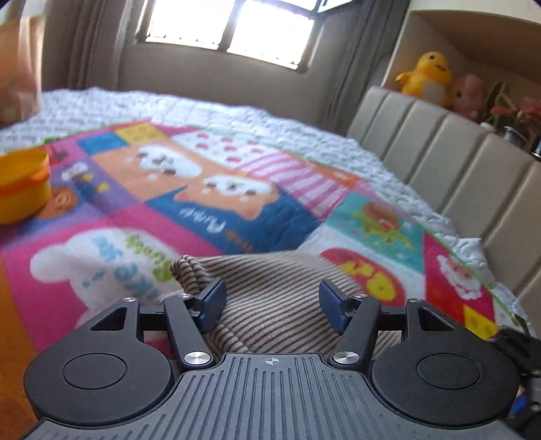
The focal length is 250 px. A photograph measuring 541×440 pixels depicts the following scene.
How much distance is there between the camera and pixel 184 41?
1.435 metres

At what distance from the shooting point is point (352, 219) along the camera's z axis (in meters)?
0.436

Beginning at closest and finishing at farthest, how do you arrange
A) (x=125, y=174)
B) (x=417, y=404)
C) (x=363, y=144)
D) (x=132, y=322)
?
(x=417, y=404) < (x=132, y=322) < (x=125, y=174) < (x=363, y=144)

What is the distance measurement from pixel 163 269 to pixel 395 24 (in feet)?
7.278

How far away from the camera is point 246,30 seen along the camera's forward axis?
4.857 feet

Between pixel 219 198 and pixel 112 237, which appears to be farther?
pixel 219 198

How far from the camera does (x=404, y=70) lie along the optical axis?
3.280 ft

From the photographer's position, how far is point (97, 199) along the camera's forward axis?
0.271m

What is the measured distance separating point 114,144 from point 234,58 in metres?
1.531

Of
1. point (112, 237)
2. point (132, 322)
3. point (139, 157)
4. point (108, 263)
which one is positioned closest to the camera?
point (132, 322)

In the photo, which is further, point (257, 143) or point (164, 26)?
point (164, 26)

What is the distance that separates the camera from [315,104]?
71.77 inches

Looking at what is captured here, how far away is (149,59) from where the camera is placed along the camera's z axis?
1.371 meters

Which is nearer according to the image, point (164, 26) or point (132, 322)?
point (132, 322)

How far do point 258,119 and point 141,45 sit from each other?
1.302 m

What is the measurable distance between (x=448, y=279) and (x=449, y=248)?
0.122 meters

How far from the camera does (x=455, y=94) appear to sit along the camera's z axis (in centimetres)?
95.3

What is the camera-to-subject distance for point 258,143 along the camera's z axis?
0.616m

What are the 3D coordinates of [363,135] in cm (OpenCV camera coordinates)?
(42.6, -41.2, 107.2)

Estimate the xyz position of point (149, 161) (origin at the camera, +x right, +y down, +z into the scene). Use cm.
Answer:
(-20.9, -10.7, 39.0)

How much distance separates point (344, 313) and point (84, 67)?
206.8cm

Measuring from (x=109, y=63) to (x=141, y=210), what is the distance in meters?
1.725

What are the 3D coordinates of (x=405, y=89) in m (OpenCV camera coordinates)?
(0.658, -0.668, 0.997)
